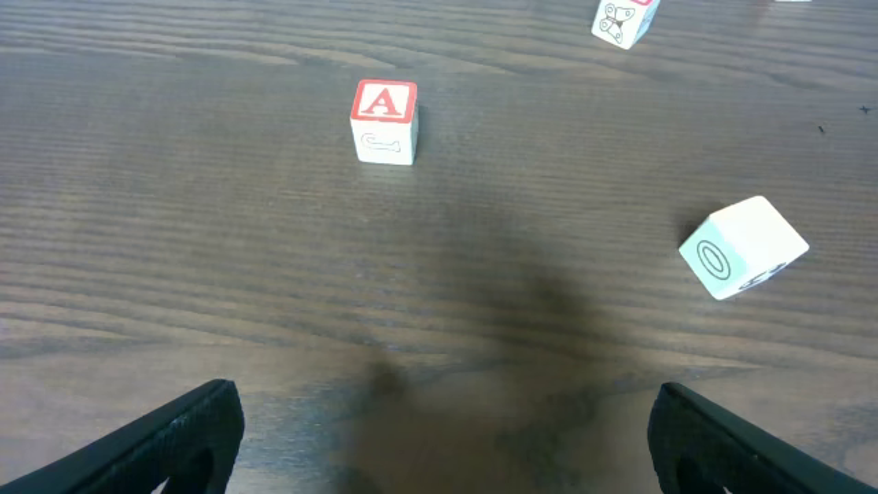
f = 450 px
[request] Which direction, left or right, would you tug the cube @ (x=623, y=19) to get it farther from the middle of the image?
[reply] Right.
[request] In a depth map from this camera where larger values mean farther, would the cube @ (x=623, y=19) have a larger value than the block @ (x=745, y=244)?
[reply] Yes.
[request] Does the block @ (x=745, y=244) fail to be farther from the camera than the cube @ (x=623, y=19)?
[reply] Yes.
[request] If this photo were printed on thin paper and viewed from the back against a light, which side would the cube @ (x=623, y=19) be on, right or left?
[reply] Left.
